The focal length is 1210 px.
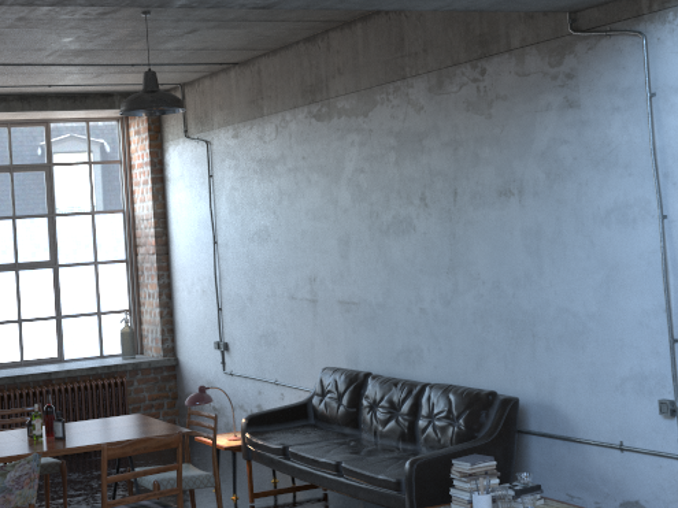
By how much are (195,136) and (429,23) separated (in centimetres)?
464

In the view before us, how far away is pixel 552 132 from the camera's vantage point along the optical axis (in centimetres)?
791

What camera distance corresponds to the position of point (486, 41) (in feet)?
27.6

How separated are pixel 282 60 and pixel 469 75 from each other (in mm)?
2907

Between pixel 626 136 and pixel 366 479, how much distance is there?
2.82 meters

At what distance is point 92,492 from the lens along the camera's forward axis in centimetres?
1083

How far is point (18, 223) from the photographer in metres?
13.9

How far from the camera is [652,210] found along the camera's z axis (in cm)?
721

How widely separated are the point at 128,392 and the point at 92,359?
804 millimetres

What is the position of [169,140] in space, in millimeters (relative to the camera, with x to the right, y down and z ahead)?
(-1937, -1295, 13734)

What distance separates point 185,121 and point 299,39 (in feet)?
9.41

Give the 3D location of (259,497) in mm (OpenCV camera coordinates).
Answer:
(-657, 1979, 10084)

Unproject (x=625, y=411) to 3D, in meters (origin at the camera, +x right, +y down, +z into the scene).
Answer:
(1.69, 0.93, 7.57)

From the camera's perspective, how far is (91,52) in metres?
10.5

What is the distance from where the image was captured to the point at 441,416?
8.53 m

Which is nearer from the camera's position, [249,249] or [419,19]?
[419,19]

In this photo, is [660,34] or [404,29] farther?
[404,29]

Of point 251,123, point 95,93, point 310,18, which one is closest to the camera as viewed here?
point 310,18

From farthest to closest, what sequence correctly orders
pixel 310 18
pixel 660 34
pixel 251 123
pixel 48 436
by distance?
pixel 251 123, pixel 310 18, pixel 48 436, pixel 660 34

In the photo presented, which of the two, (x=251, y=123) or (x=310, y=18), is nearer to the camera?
(x=310, y=18)

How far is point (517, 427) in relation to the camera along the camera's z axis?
8204 mm

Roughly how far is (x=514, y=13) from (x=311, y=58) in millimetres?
2857

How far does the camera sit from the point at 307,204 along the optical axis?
35.8ft
